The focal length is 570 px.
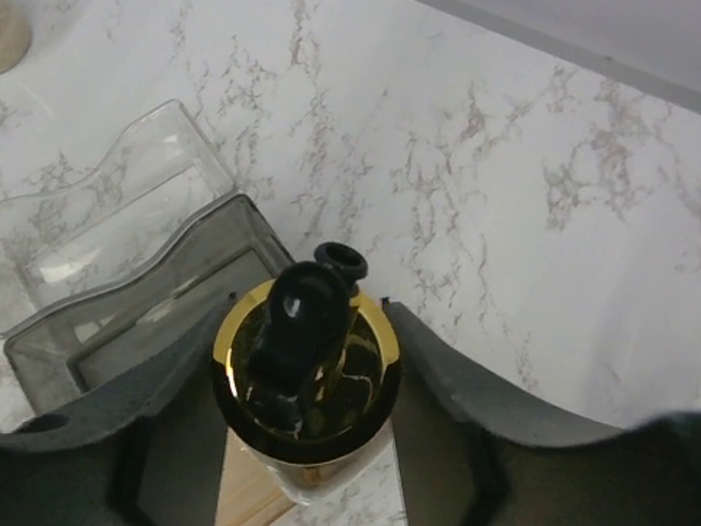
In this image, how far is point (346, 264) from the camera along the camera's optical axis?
12.1 centimetres

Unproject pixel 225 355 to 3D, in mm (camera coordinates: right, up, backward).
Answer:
(-25, -18, -112)

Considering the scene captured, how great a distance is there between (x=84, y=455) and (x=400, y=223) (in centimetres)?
35.4

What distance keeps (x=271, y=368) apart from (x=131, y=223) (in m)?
0.320

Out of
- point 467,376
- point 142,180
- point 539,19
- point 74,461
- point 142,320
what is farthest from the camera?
point 539,19

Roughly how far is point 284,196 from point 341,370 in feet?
0.977

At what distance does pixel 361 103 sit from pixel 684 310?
0.264 metres

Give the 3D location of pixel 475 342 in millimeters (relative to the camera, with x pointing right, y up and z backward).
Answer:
(81, -51, -376)

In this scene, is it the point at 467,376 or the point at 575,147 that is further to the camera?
the point at 575,147

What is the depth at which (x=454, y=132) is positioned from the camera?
42.1 centimetres

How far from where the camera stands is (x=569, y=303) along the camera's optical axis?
38.6cm

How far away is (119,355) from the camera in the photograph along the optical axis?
36.3cm

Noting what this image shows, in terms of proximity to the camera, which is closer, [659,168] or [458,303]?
[458,303]

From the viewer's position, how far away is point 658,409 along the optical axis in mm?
368

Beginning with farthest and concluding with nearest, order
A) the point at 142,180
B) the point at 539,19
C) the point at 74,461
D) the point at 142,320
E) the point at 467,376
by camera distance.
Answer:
1. the point at 539,19
2. the point at 142,180
3. the point at 142,320
4. the point at 467,376
5. the point at 74,461

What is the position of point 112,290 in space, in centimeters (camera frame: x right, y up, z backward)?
(-14.2, -1.6, -32.9)

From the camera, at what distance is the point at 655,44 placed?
0.429 m

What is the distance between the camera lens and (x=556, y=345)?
0.377 m

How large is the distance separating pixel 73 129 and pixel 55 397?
20.7 cm

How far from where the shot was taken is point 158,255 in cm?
33.6

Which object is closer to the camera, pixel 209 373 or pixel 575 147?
pixel 209 373

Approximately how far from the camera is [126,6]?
0.447m

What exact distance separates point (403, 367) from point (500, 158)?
0.330m
